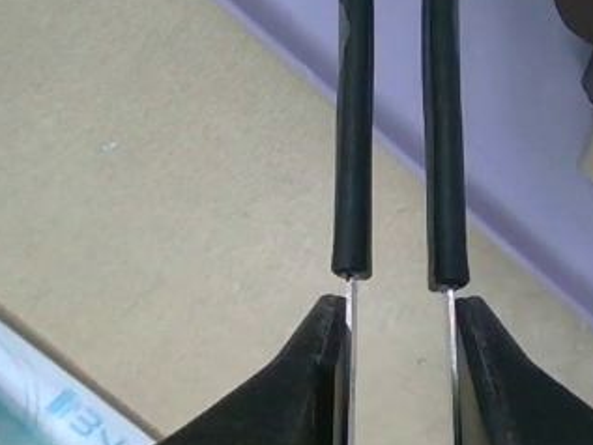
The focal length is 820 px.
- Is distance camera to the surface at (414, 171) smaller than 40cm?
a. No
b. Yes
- b. Yes
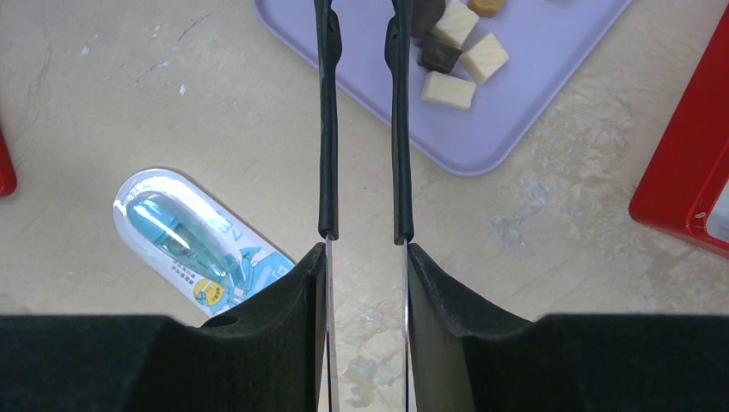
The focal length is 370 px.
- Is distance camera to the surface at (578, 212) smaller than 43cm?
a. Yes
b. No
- a. Yes
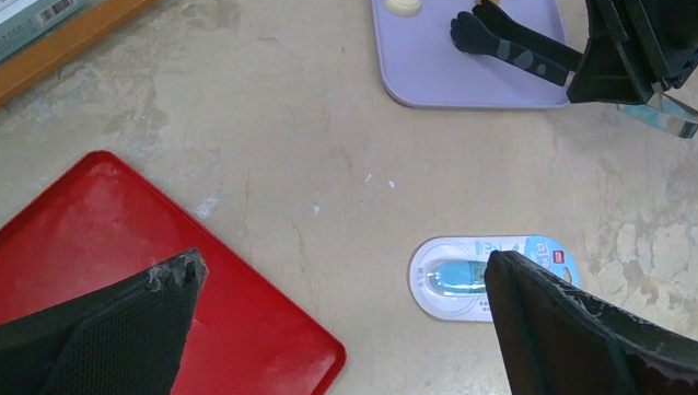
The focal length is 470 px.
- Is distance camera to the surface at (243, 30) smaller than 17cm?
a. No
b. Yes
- a. No
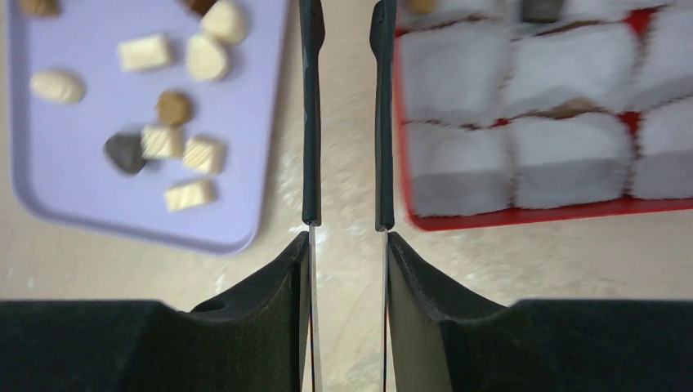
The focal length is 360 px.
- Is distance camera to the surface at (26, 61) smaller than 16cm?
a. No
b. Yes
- a. No
